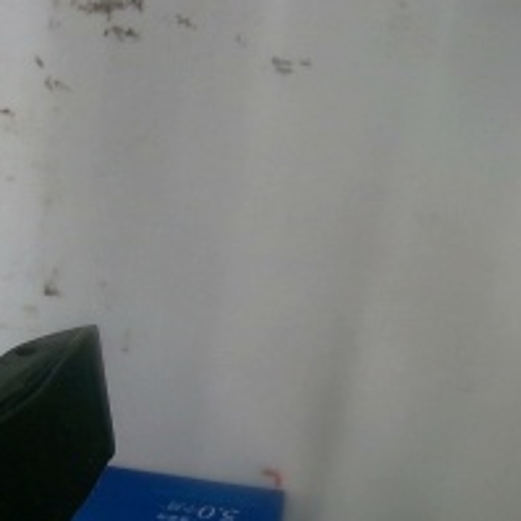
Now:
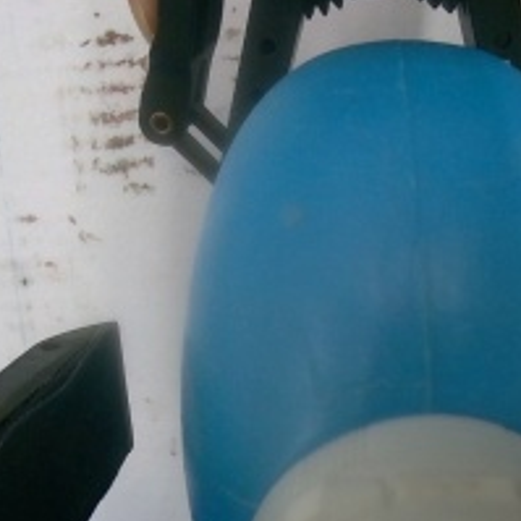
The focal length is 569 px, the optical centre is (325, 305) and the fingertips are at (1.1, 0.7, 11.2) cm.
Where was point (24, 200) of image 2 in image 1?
out of view
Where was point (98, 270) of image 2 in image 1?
[62, 126]
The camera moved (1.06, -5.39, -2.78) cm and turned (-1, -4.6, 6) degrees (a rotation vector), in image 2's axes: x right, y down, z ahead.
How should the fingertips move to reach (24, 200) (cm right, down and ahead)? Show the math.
Same point in image 1: out of view, so can't triangulate
Depth by eye ≈ 27.4 cm
Right of the camera = (x − centre x) × depth / focal length = (24 − 325) × 27.4 / 569 = -14.5 cm
Down from the camera = (y − centre y) × depth / focal length = (200 − 305) × 27.4 / 569 = -5.1 cm
From the fingertips = (right, down, depth) − fingertips = (-14.5, -5.1, 27.4) − (1.1, 0.7, 11.2) = (-15.6, -5.8, 16.2) cm
Would the fingertips close on that exact spot? no
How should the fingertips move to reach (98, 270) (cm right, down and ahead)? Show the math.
Same point in image 1: (62, 126)
Lens distortion: small
Without the rotation = (62, 126) rotated by (1, 4.6, -6) degrees = (97, 147)
Disparity in y = 147 − 270 = -123 px
Pixels from centre = 147 − 305 = -158 px
Depth = (focal length × move down − pixels from centre × move ahead) / disparity = (569 × (-5.39) − (-158) × (-2.78)) / (-123) = (-3066.91 − 439.24) / (-123) = -3506.15 / (-123) = 28.5 cm
Right of the camera = (x − centre x) × depth / focal length = (98 − 325) × 28.5 / 569 = -11.4 cm
Down from the camera = (y − centre y) × depth / focal length = (270 − 305) × 28.5 / 569 = -1.8 cm
From the fingertips = (right, down, depth) − fingertips = (-11.4, -1.8, 28.5) − (1.1, 0.7, 11.2) = (-12.5, -2.5, 17.3) cm
Would the fingertips close on that exact spot? no
